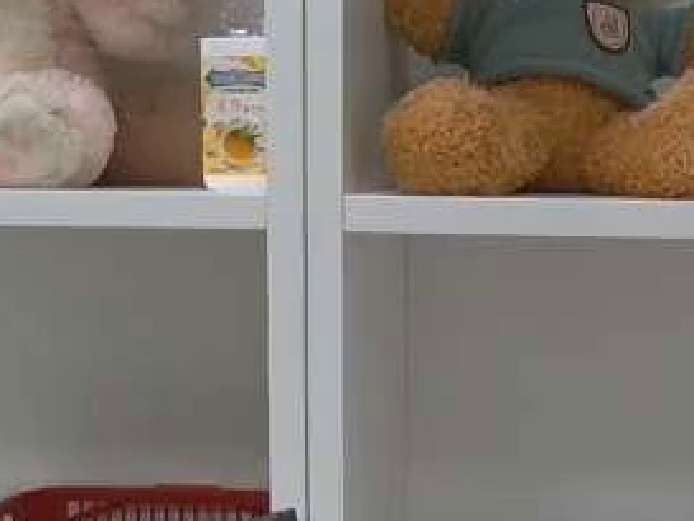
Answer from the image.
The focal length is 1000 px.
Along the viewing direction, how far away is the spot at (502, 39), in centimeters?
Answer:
About 59.5 centimeters from the camera.
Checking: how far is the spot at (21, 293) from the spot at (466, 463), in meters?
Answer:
Approximately 0.362 meters.
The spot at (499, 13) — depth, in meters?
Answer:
Approximately 0.602 meters.
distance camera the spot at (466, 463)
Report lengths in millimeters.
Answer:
742 millimeters from the camera.
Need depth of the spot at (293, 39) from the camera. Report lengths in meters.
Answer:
Roughly 0.497 meters.
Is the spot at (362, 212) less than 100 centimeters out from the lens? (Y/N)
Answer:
Y.
